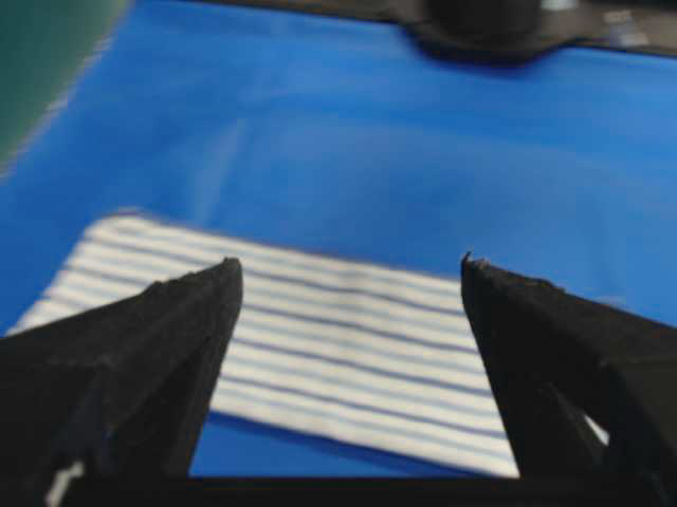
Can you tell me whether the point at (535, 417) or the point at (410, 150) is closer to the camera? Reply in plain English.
The point at (535, 417) is the nearer one.
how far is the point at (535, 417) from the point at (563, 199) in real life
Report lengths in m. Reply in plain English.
Around 0.415 m.
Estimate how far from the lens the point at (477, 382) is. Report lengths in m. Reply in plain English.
Roughly 0.396 m from the viewpoint.
